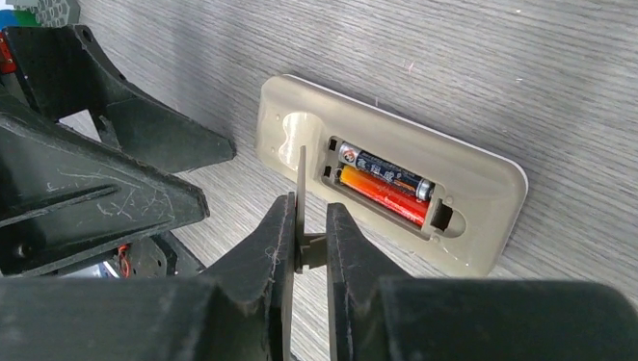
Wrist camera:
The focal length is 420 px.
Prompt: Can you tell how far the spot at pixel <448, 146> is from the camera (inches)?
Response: 6.0 inches.

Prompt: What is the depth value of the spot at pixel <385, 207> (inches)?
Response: 6.9 inches.

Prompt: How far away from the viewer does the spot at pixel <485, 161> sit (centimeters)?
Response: 14.6 centimeters.

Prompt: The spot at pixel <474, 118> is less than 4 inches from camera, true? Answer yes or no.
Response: No.

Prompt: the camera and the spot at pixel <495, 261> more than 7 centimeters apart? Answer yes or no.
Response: Yes.

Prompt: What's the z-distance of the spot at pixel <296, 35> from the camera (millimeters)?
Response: 210 millimeters.

